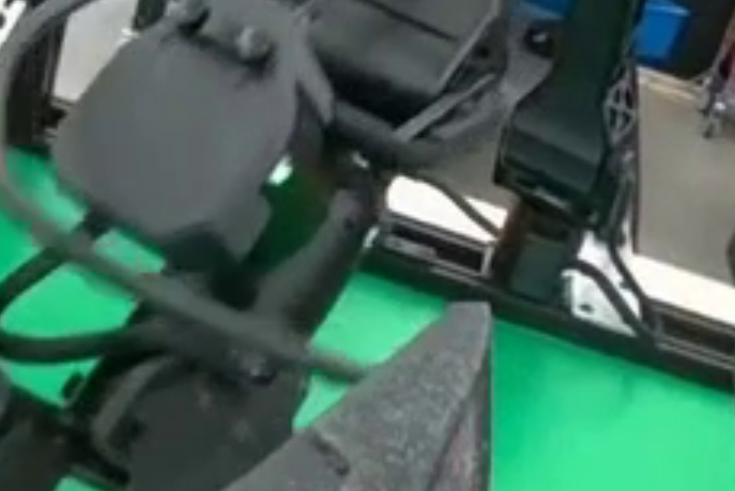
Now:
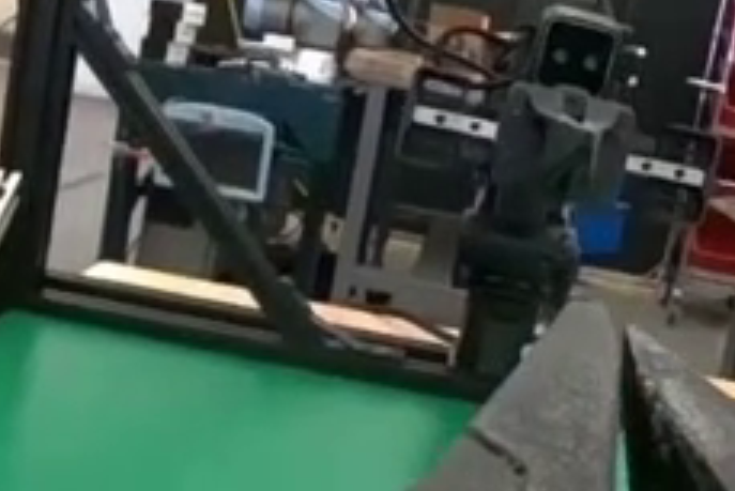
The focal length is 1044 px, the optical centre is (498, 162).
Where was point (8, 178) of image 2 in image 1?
[10, 4]
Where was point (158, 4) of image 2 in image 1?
out of view
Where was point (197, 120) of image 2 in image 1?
out of view
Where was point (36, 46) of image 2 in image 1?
out of view
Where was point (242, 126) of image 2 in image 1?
out of view
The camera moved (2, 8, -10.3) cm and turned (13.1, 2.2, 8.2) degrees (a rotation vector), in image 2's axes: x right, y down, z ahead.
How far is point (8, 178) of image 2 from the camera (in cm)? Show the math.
Same point in image 1: (10, 4)
Lens distortion: small
With the camera's turn undone = (10, 4) rotated by (-13.1, -2.2, -8.2) degrees = (-40, 318)
Disparity in y = 318 - 178 = 140 px
Pixels from centre = 318 - 162 = 156 px
Depth = (focal length * move down - pixels from centre * move ahead) / disparity = (1044 * 8 - 156 * (-10.3)) / 140 = (8352 - (-1606.8)) / 140 = 9958.8 / 140 = 71.1 cm
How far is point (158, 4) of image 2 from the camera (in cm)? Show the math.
Same point in image 1: out of view, so can't triangulate
Depth by eye: about 269.9 cm
